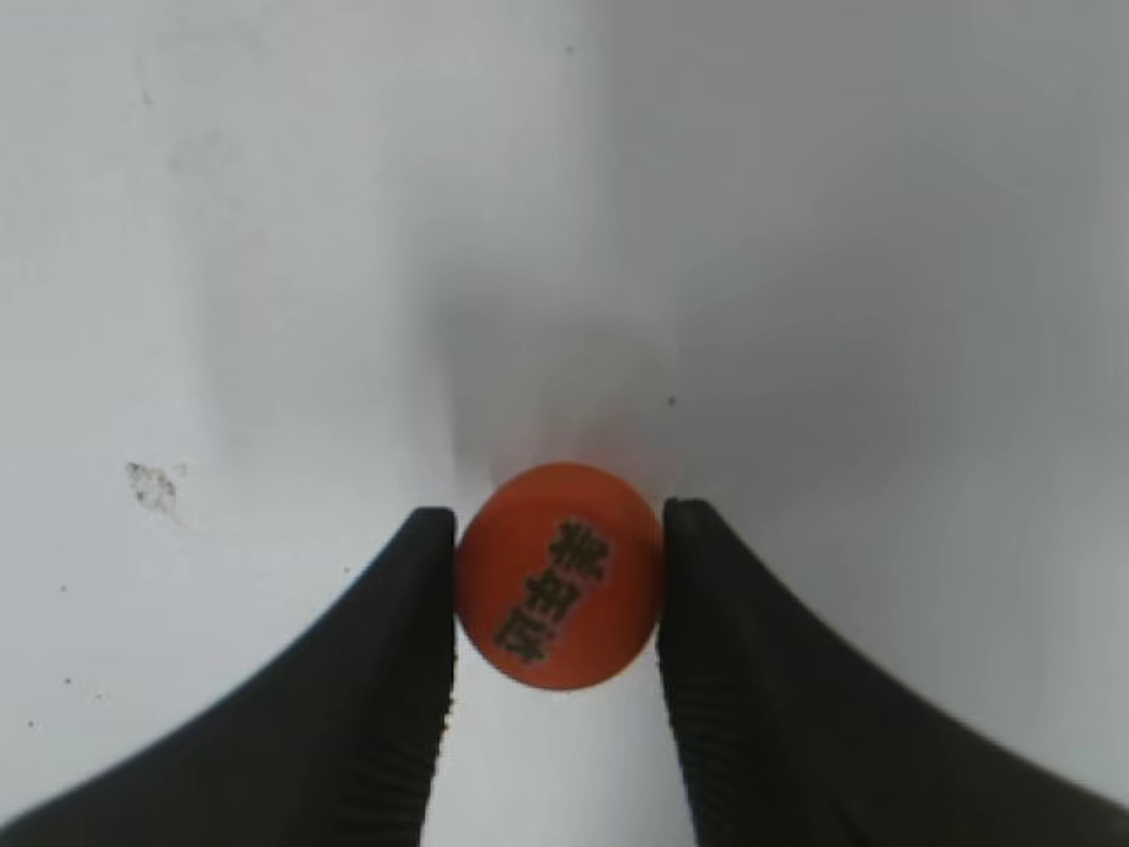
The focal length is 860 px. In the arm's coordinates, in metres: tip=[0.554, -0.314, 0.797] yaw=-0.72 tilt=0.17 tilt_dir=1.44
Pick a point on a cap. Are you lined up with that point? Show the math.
Cap: at (561, 574)
Spot straight below the gripper: (560, 572)
Offset right in the picture ≈ 0.001 m
Offset up in the picture ≈ 0.003 m
Picture right, in the arm's axes = (cos(yaw), sin(yaw)) = (cos(-0.72), sin(-0.72)) = (0.752, -0.659)
Picture up, in the arm's axes = (-sin(yaw), cos(yaw)) = (0.659, 0.752)
Move = offset right · picture right + offset up · picture up = 0.001 · (0.752, -0.659) + 0.003 · (0.659, 0.752) = (0.003, 0.002) m
Target = tip + move = (0.554, -0.314) + (0.003, 0.002) = (0.557, -0.312) m
Length of the move = √(0.003² + 0.002²) = 0.004 m
Lined up (within 0.02 m)? 0.004 < 0.02, so yes
